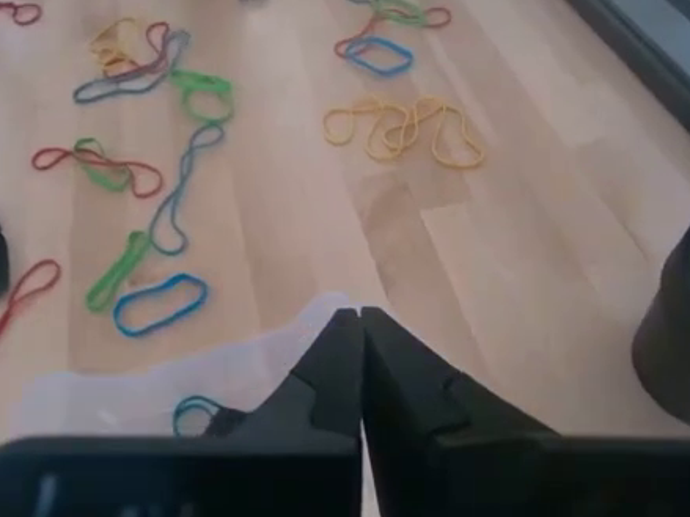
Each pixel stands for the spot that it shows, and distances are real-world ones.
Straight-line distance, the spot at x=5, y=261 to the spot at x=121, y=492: 17.3 in.
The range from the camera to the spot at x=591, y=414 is 13.0 in.
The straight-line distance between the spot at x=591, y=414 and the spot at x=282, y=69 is 15.9 in.
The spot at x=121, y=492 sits 1.3 in from the camera.
